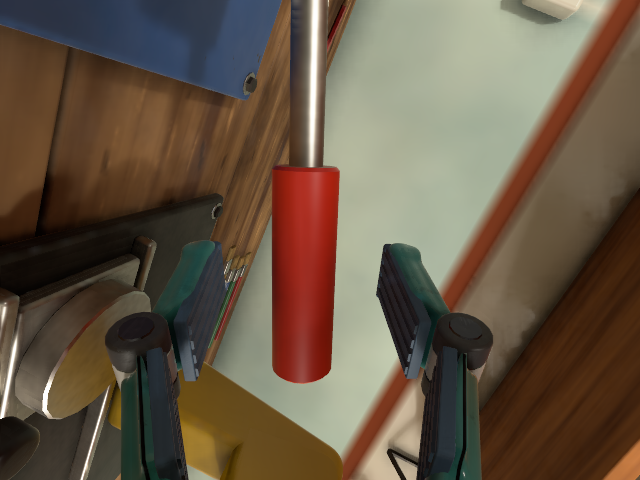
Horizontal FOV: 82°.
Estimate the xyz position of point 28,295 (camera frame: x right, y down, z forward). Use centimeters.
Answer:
(-13.3, 2.5, 16.8)

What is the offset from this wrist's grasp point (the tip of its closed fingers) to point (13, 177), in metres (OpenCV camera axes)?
(-0.122, -0.043, 0.019)

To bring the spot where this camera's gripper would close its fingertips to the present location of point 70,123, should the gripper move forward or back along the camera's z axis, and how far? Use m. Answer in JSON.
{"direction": "forward", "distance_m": 0.034}

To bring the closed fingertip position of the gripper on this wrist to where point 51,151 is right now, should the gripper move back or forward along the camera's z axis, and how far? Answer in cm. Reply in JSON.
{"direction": "forward", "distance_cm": 3.4}

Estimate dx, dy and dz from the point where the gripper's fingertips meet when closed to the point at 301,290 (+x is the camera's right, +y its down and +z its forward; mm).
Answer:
(0, 1, -7)

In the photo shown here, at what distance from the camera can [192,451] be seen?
0.309m

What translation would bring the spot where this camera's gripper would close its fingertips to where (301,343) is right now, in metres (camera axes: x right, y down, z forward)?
(0.000, 0.021, -0.002)

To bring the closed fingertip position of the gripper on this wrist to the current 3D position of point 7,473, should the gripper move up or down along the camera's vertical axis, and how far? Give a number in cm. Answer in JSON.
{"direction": "down", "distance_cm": 7.3}

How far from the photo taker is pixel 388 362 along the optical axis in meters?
0.636

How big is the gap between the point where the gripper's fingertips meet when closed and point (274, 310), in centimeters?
1.4

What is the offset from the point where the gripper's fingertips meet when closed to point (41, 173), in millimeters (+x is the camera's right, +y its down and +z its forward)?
(-119, -47, 31)

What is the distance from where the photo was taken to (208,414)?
31.3 centimetres

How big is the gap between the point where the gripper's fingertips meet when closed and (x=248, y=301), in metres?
0.550

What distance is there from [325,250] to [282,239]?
15 mm

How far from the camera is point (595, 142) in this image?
0.498m

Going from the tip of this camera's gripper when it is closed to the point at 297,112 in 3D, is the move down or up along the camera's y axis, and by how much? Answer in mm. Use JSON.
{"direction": "up", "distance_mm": 58}

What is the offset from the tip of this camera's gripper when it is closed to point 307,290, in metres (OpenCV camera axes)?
(0.002, 0.001, -0.007)

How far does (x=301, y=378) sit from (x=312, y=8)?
0.409ft

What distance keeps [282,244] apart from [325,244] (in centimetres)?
1.5

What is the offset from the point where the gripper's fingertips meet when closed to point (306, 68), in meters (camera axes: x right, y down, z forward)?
(0.002, -0.071, -0.019)
